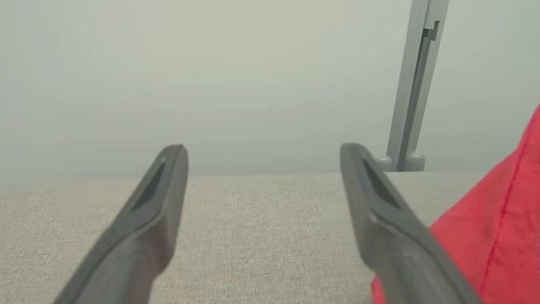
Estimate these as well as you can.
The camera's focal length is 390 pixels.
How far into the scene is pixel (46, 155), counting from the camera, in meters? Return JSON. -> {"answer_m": 0.706}
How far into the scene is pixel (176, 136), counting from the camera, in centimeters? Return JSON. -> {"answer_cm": 71.0}
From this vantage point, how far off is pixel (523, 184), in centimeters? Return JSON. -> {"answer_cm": 18.1}
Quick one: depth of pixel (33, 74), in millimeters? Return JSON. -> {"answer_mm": 638}
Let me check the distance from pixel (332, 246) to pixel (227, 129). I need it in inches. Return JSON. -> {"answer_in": 16.9}
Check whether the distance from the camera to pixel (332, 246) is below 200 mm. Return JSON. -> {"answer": false}
